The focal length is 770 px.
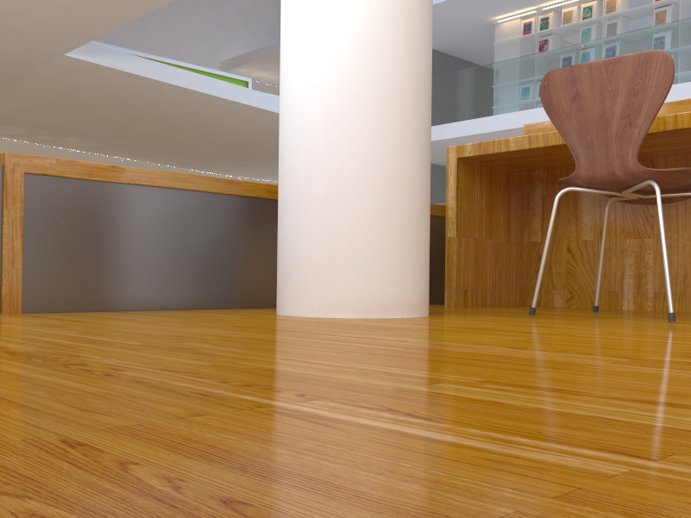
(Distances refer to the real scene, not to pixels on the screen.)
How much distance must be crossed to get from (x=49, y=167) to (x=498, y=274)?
1.69m

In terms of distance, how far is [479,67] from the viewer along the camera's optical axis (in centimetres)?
1074

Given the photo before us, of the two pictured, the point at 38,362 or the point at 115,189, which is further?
the point at 115,189

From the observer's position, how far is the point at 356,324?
168 centimetres

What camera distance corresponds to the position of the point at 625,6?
10447 mm

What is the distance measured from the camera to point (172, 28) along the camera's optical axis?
1467 centimetres

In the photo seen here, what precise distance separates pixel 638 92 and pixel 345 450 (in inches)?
69.8

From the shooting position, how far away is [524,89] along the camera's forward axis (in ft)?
33.4

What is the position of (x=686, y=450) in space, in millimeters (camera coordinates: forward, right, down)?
(446, 204, 115)

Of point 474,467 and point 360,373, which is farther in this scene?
point 360,373

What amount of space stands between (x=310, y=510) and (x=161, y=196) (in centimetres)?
204

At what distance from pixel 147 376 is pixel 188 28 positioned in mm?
15100

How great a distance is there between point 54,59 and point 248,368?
8.85 meters

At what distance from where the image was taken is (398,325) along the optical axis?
167 cm

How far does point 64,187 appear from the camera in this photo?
6.84ft

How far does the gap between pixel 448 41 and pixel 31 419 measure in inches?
518

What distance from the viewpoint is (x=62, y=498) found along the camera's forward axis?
1.14ft

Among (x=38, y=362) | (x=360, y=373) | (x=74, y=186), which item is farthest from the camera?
(x=74, y=186)

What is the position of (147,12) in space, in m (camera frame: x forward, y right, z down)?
(7.52, -1.90, -2.37)

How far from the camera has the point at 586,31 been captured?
35.2 ft

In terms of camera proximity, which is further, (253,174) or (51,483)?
(253,174)

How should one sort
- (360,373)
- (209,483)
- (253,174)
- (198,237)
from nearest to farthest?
(209,483) → (360,373) → (198,237) → (253,174)

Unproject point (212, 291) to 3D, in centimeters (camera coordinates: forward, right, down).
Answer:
(239, -41, 10)
